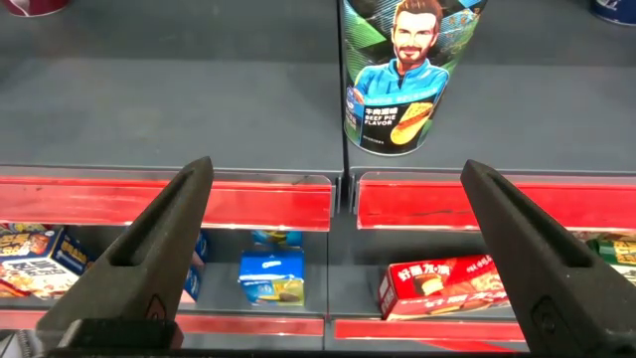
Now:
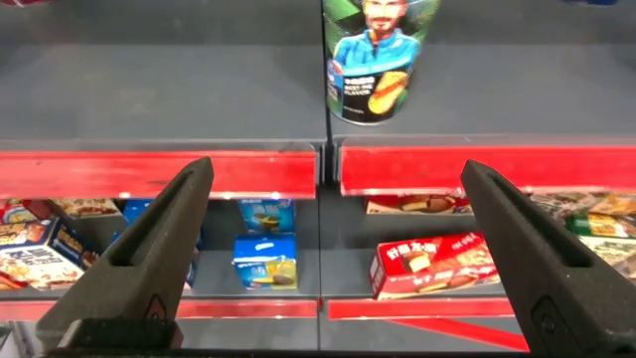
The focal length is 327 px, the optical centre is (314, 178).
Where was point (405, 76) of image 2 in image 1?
[432, 106]
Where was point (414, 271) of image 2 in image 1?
[427, 295]
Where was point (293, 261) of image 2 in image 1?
[301, 280]
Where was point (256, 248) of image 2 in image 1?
[263, 266]
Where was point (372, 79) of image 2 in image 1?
[395, 109]
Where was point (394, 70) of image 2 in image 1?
[420, 101]
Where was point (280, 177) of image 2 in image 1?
[294, 209]
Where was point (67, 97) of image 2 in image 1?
[70, 116]
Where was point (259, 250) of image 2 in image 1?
[266, 268]
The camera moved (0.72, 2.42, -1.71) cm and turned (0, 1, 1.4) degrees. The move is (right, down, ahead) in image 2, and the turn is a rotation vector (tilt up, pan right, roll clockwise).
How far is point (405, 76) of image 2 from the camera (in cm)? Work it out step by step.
Match in image 1: (432, 106)
Lens distortion: small
Corrected for the turn = (432, 106) rotated by (0, -1, -1.4) degrees = (424, 104)
Parallax in y = 104 - 76 = 28 px
Pixels from centre = 104 - 178 = -74 px
Depth = (focal length * move down - pixels from centre * move ahead) / parallax = (327 * 2.42 - (-74) * (-1.71)) / 28 = (791.34 - 126.54) / 28 = 664.8 / 28 = 23.7 cm
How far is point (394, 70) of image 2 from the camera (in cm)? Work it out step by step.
Match in image 1: (420, 101)
Lens distortion: small
Corrected for the turn = (420, 101) rotated by (0, -1, -1.4) degrees = (412, 99)
Parallax in y = 99 - 70 = 29 px
Pixels from centre = 99 - 178 = -79 px
Depth = (focal length * move down - pixels from centre * move ahead) / parallax = (327 * 2.42 - (-79) * (-1.71)) / 29 = (791.34 - 135.09) / 29 = 656.25 / 29 = 22.6 cm
